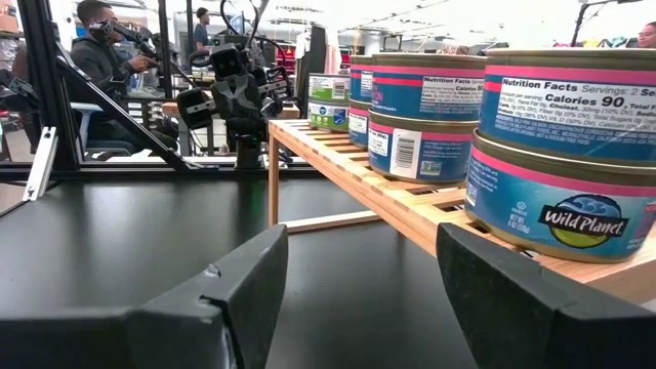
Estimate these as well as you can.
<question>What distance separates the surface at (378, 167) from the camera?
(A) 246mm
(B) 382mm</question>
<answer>A</answer>
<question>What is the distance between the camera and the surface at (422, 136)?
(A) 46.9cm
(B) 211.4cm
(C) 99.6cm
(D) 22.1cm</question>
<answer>D</answer>
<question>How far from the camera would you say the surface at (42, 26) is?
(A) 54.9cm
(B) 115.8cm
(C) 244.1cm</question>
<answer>A</answer>
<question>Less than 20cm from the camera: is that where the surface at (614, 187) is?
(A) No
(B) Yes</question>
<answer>B</answer>
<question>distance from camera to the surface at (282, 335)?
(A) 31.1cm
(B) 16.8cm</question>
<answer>A</answer>
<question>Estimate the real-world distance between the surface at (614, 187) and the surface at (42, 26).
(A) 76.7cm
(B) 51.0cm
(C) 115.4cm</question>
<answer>A</answer>
